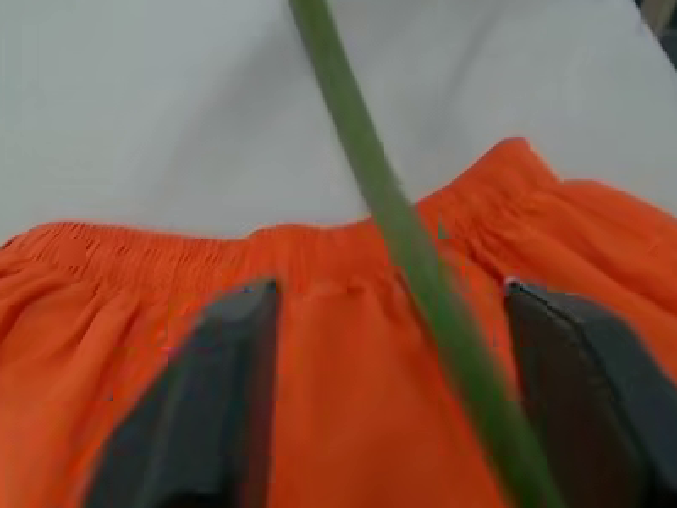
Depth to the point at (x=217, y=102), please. 31.7 cm.
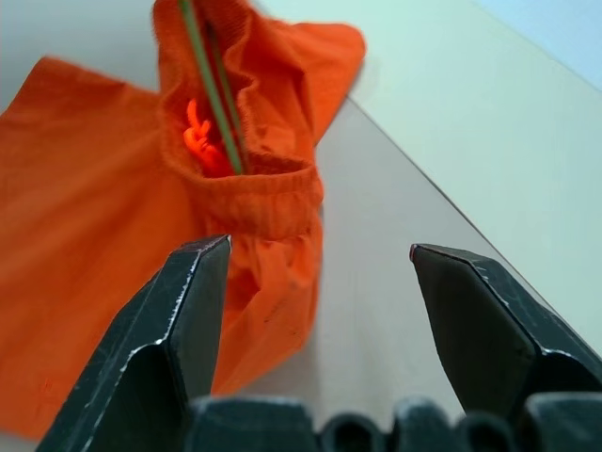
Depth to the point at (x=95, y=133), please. 26.6 cm.
